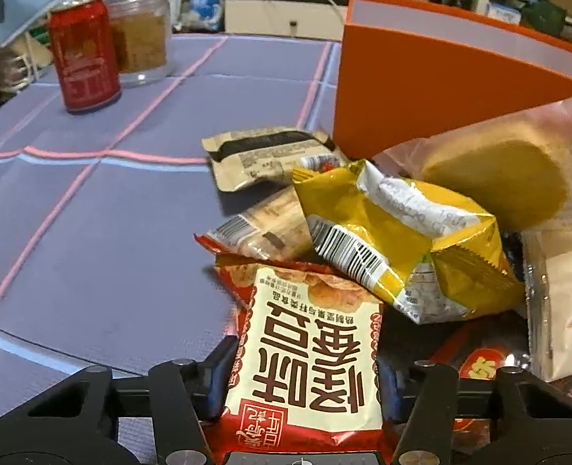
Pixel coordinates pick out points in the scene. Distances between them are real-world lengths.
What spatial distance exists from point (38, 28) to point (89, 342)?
1336 millimetres

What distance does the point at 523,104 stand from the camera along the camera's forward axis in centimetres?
22.6

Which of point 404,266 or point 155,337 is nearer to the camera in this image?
point 404,266

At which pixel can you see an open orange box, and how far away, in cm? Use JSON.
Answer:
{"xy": [405, 95], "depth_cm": 24.7}

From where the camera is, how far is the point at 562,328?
121mm

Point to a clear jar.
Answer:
(138, 40)

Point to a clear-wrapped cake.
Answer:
(511, 175)

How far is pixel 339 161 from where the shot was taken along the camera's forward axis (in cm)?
26.4

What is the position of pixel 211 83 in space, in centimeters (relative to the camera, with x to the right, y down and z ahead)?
(-8.1, -15.9, 39.8)

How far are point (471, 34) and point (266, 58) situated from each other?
9.65 inches

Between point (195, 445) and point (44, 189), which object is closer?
point (195, 445)

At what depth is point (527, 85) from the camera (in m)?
0.217

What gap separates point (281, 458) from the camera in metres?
0.060

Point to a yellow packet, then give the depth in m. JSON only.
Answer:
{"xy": [395, 249], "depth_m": 0.155}

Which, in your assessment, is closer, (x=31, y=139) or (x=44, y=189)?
(x=44, y=189)

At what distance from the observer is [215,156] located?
0.259 metres

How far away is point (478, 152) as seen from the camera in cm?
15.8

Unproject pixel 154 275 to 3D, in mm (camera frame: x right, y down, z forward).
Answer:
(-72, 23, 208)

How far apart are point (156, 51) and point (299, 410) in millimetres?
402

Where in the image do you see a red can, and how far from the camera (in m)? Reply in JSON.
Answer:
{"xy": [84, 61], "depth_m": 0.322}

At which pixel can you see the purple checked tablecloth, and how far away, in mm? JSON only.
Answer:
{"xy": [34, 239], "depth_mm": 225}

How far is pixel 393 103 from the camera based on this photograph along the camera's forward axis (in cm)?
25.3

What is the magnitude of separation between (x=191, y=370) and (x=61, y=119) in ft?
1.183
